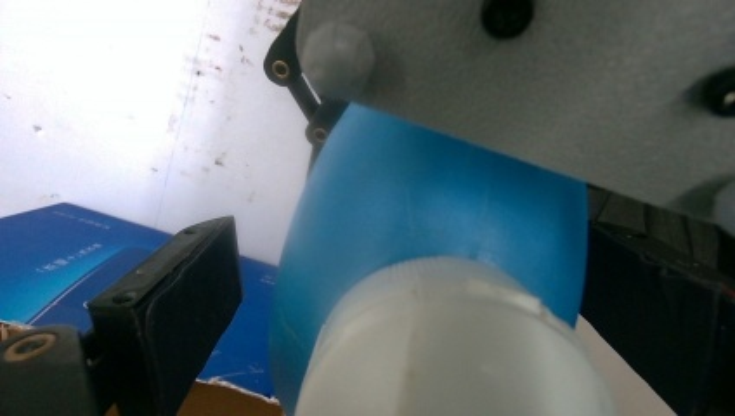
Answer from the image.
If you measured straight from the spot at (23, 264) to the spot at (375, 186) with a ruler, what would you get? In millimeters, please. 280 mm
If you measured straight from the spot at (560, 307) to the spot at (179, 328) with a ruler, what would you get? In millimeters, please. 75 mm
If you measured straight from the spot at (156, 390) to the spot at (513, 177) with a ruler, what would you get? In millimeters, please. 75 mm
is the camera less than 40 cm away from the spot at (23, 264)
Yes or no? yes
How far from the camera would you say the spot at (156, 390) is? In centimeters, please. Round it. 7 cm
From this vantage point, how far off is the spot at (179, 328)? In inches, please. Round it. 3 in
